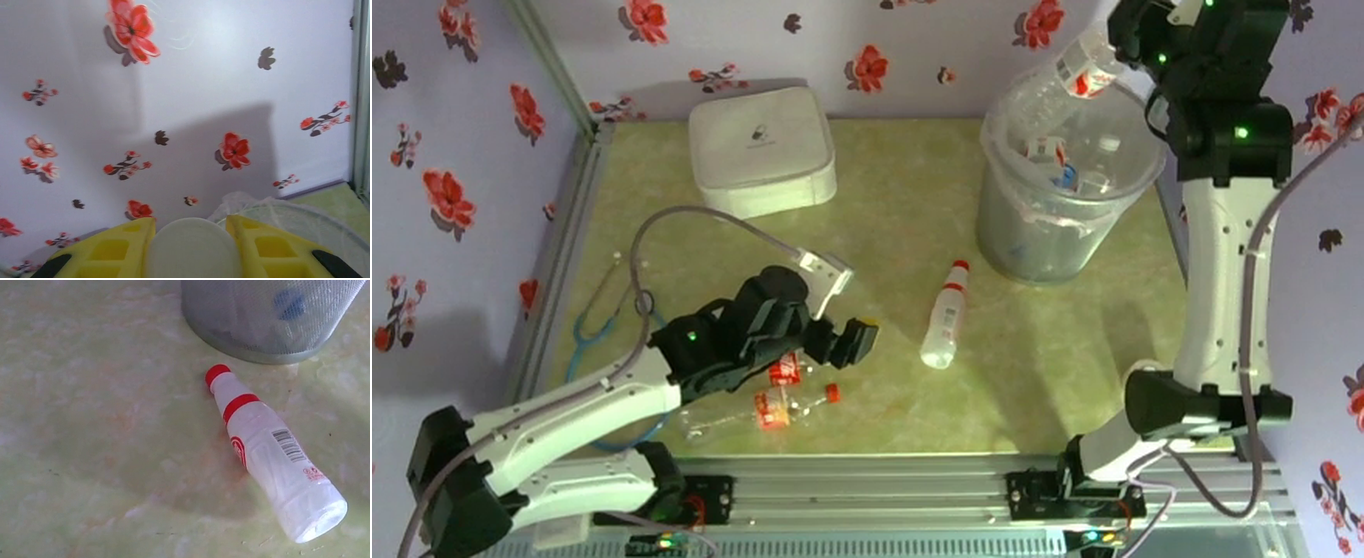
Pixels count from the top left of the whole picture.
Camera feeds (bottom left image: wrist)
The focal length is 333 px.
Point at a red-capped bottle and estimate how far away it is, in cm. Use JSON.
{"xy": [278, 461], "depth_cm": 28.6}
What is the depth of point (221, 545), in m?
0.30
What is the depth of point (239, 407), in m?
0.32
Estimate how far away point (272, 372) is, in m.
0.41
